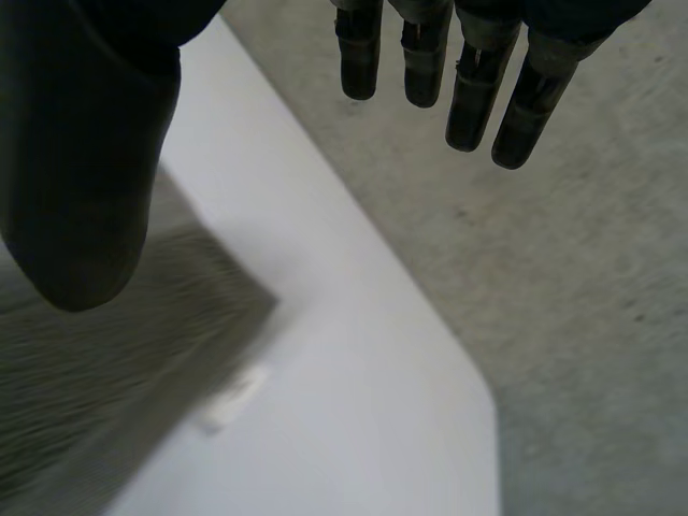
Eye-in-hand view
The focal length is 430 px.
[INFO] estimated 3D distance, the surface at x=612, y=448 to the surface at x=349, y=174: 0.517 m
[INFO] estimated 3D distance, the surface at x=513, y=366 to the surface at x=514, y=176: 0.259 m
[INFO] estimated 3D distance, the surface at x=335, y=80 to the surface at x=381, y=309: 0.306 m
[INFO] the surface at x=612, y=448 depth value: 0.570 m
